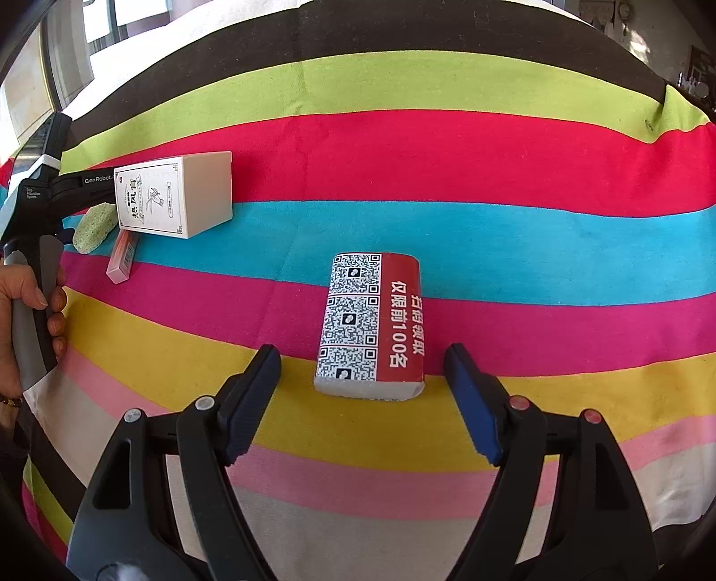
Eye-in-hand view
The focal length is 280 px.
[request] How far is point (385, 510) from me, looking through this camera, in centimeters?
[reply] 9.0 centimeters
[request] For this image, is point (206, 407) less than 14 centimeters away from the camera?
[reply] yes
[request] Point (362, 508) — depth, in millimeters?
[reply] 91 millimeters
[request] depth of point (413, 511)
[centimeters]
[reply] 8.9 centimeters
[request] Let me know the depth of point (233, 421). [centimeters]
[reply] 6.3 centimeters
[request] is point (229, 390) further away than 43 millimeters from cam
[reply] yes
